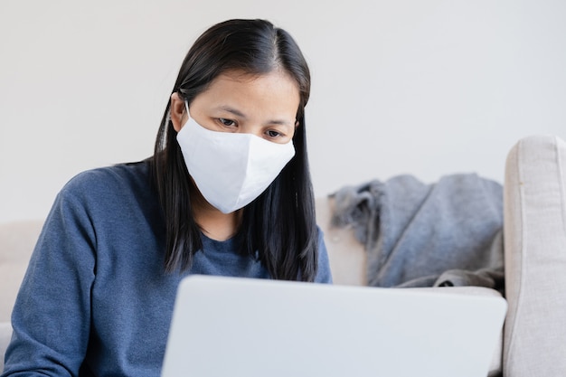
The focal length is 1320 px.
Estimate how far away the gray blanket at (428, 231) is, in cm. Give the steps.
Opposite edges: (331, 221), (503, 221)
Real span: about 25.8 cm
Span in pixels = 503 - 331 = 172 px
Distance from the camera = focal length * real span / span in pixels = 1320 * 25.8 / 172 = 198.0 cm
